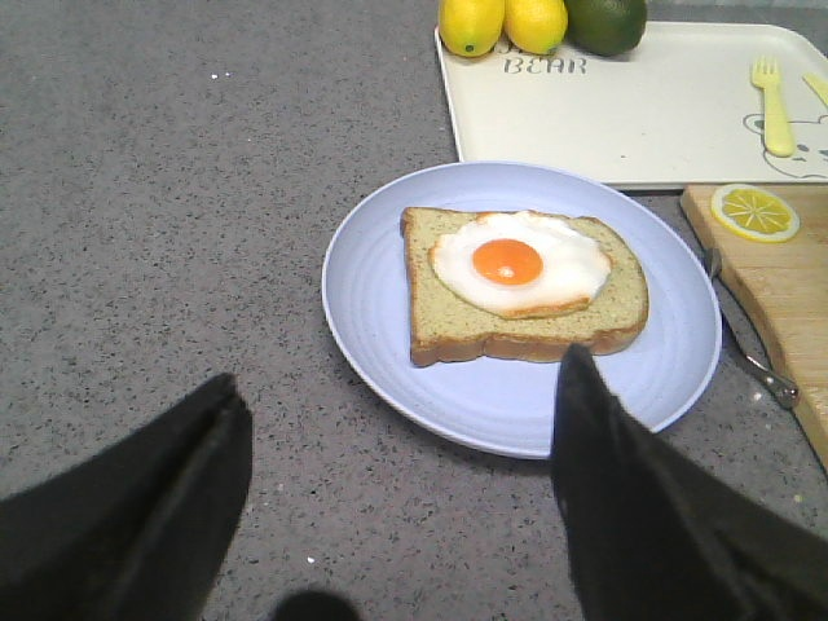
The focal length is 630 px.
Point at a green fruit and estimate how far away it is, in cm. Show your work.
Pixel: (604, 26)
Endpoints: (568, 27), (644, 27)
Apparent size = 644 - 568 = 76 px
Actual size: about 6.8 cm
Depth = focal length * actual size / apparent size = 630 * 6.8 / 76 = 56.4 cm
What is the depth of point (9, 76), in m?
0.541
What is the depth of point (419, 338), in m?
0.339
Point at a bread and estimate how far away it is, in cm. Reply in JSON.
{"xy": [453, 330], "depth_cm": 34.4}
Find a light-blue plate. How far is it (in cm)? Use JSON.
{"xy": [487, 404], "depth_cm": 33.7}
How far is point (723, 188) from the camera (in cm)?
45.1
